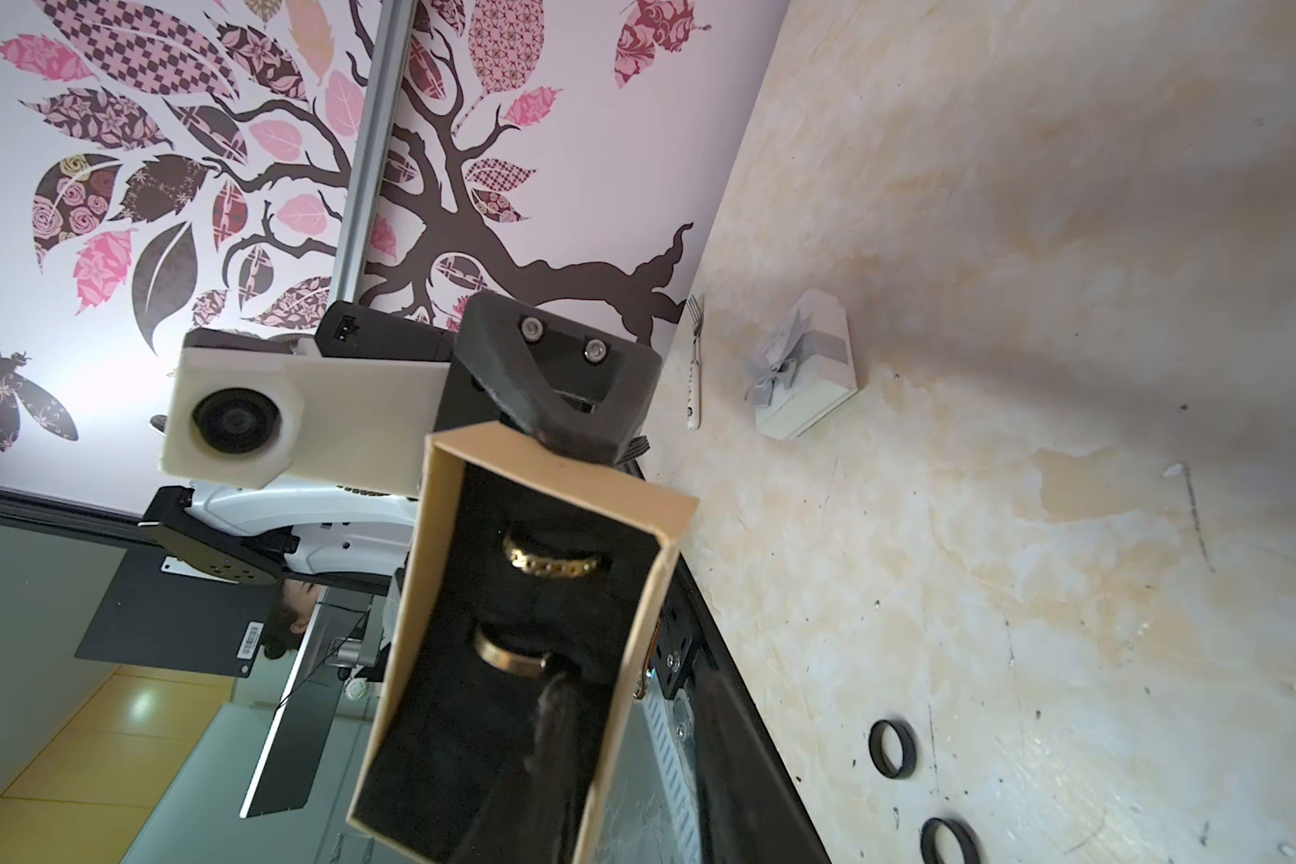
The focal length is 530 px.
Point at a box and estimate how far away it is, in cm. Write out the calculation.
Position in the image: (808, 381)
Opposite edges: (790, 311), (809, 427)
Span in the image = √((809 - 790)² + (427 - 311)²) = 118 px
Actual span ≈ 8.0 cm
Depth = focal length × actual span / span in the image = 530 × 8.0 / 118 = 35.9 cm
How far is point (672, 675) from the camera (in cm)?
47.8
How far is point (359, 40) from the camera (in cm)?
62.7
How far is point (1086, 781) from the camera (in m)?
0.187
